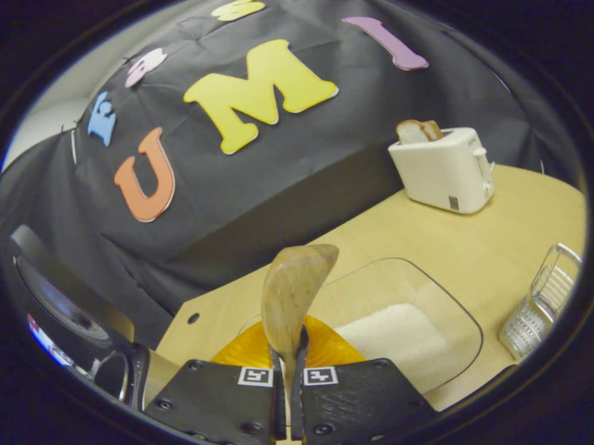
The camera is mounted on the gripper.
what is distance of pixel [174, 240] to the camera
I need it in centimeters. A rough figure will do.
About 62 cm.
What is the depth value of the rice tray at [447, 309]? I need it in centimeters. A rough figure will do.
About 19 cm.
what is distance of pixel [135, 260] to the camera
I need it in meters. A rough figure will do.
About 0.66 m.
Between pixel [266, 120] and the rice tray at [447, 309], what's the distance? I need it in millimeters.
About 580 mm.
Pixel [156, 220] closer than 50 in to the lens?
Yes.
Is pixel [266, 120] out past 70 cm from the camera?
No.
